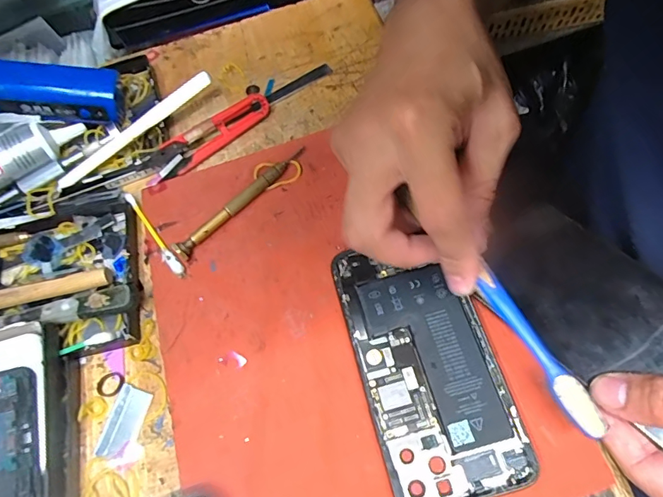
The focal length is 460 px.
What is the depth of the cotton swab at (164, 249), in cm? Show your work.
Edges: (123, 195), (184, 276)
Actual size parallel to the image plane: about 6.6 cm
Size in pixels = sqrt((184 - 123)^2 + (276 - 195)^2) = 101 px
Distance from the camera = focal length * actual size / size in pixels = 460 * 6.6 / 101 = 30.1 cm
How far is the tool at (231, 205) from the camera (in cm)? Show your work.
Edges: (179, 256), (302, 147)
Actual size parallel to the image plane: about 10.9 cm
Size in pixels = sqrt((302 - 179)^2 + (256 - 147)^2) = 164 px
Distance from the camera = focal length * actual size / size in pixels = 460 * 10.9 / 164 = 30.6 cm
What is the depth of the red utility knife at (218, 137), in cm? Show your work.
Edges: (153, 170), (270, 104)
Actual size parallel to the image plane: about 9.5 cm
Size in pixels = sqrt((270 - 153)^2 + (170 - 104)^2) = 134 px
Distance from the camera = focal length * actual size / size in pixels = 460 * 9.5 / 134 = 32.6 cm
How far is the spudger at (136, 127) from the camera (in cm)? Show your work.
Edges: (57, 189), (209, 75)
Actual size parallel to the image plane: about 13.3 cm
Size in pixels = sqrt((209 - 57)^2 + (189 - 75)^2) = 190 px
Distance from the camera = focal length * actual size / size in pixels = 460 * 13.3 / 190 = 32.2 cm
